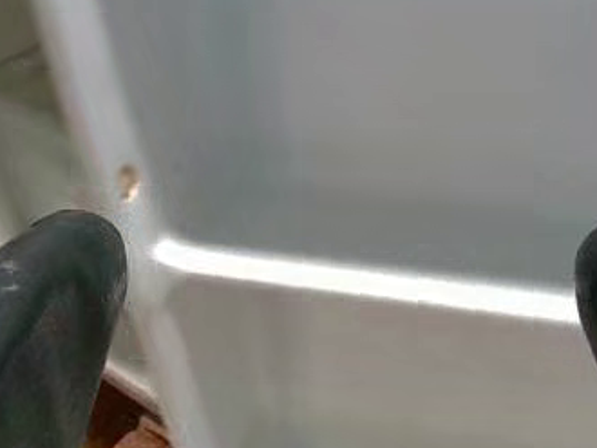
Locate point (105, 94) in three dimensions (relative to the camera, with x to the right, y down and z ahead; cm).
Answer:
(-7.7, -5.2, 29.2)

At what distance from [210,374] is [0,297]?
36.1 centimetres

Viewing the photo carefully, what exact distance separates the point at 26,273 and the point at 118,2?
226 mm

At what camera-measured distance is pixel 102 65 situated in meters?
0.285

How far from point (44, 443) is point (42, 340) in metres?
0.011

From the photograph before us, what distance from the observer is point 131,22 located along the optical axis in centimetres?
28.7

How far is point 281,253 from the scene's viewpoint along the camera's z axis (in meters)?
0.370

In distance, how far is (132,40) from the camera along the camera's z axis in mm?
291

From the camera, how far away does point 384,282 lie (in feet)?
1.182

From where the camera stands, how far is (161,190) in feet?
1.102

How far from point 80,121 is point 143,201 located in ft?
0.174

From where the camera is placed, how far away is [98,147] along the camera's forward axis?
298 millimetres

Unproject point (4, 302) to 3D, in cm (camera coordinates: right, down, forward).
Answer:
(-2.8, 0.7, 7.0)

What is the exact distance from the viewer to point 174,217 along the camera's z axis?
349 millimetres

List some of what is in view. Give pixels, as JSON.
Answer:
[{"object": "liner", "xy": [445, 53]}]
